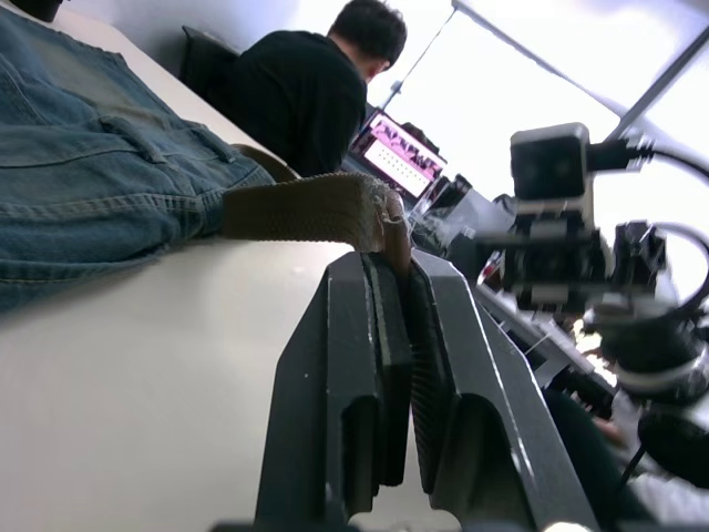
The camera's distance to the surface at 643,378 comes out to 34 centimeters.
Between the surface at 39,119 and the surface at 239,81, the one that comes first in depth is the surface at 39,119.
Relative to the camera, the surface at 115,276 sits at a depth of 26 centimeters.
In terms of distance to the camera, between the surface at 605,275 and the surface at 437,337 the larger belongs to the surface at 605,275.
